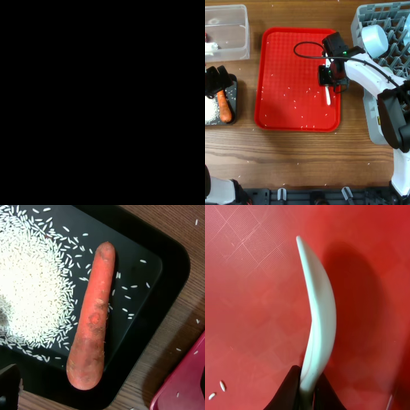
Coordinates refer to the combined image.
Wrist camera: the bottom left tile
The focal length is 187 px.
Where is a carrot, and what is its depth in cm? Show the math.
Position in the image: (95, 314)
Edge pixels: (79, 388), (114, 249)
Size in the image = sqrt((114 - 79)^2 + (388 - 249)^2) = 143 px
Real size: about 14.5 cm
Distance from the camera = focal length * real size / size in the image = 187 * 14.5 / 143 = 19.0 cm
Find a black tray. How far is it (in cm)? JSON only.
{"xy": [158, 256], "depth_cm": 19.3}
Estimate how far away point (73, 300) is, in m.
0.199
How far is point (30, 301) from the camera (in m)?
0.196
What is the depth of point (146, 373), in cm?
23.4
